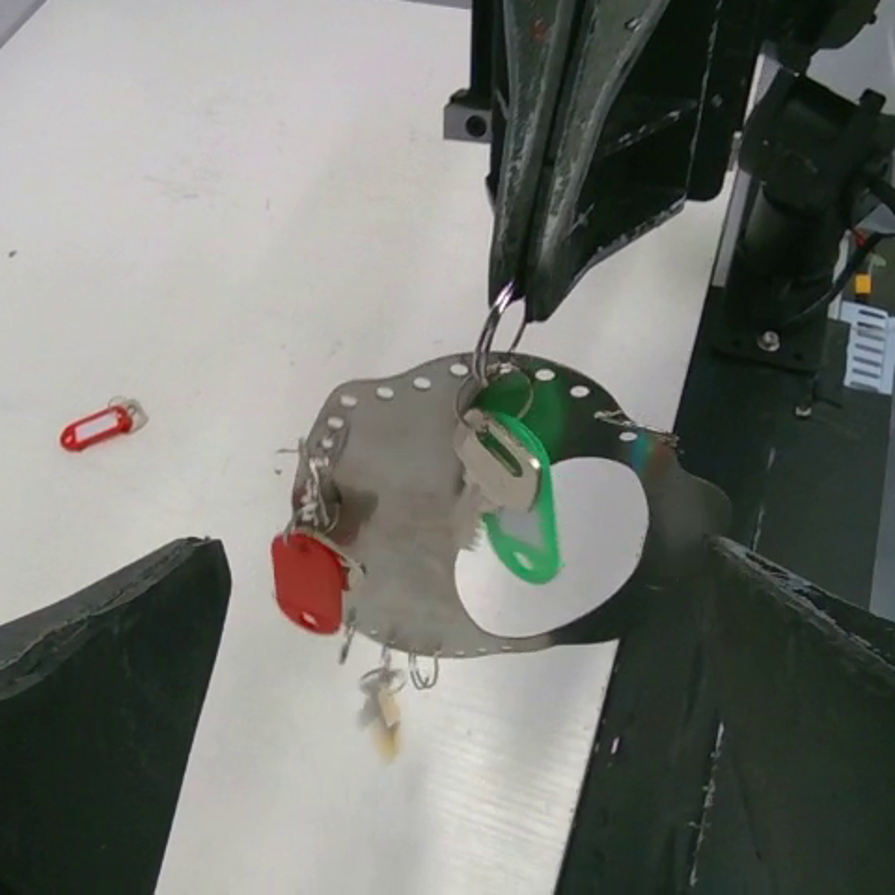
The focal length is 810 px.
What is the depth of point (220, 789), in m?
0.428
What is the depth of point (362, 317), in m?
0.575
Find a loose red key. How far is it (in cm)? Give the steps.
Position in the image: (96, 429)
Opposite edges: (64, 448), (139, 407)
Span in pixels = √((139 − 64)² + (448 − 407)²) = 85 px
Real span ≈ 5.5 cm
Distance from the camera = focal length × real span / span in pixels = 810 × 5.5 / 85 = 52.4 cm
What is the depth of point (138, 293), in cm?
59.9
